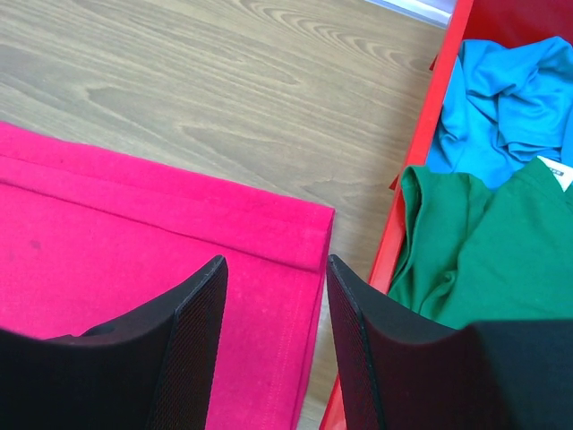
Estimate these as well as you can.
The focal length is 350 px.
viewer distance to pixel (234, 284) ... 30.4 cm
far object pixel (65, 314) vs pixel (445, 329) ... pixel (65, 314)
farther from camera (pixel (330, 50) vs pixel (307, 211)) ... pixel (330, 50)
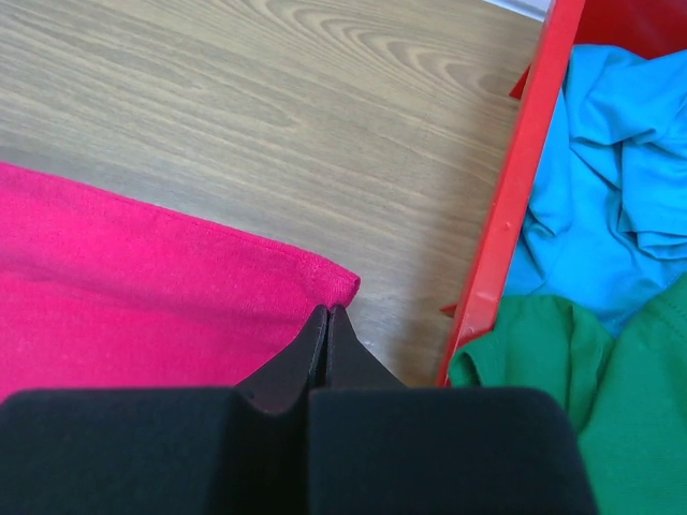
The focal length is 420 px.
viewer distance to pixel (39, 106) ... 26.3 cm
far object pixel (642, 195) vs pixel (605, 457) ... pixel (642, 195)
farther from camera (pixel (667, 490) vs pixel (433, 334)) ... pixel (433, 334)
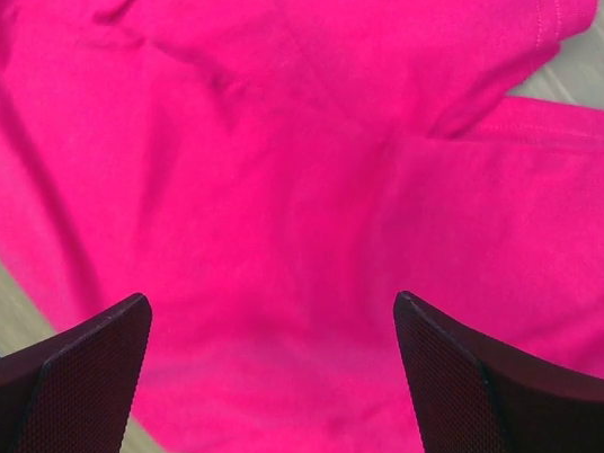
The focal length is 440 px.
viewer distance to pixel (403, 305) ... 14.1 cm
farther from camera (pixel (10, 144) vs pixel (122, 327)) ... pixel (10, 144)
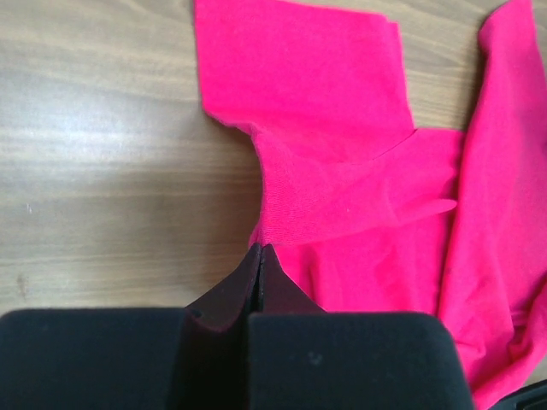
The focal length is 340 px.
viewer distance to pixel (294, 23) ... 26.1 cm
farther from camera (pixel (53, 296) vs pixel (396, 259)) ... pixel (396, 259)
